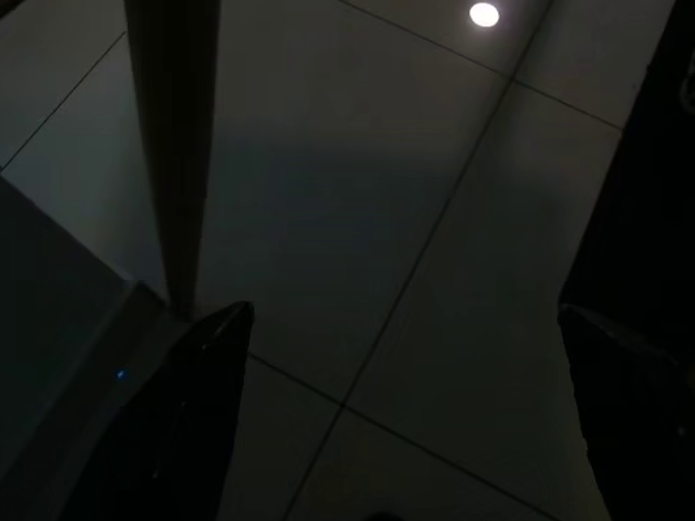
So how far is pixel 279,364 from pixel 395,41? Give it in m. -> 0.568
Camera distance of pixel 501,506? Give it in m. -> 0.630
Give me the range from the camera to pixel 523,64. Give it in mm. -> 861
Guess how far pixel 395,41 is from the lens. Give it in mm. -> 872
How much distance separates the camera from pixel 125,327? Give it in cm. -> 65.5
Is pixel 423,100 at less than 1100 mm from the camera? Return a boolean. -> true
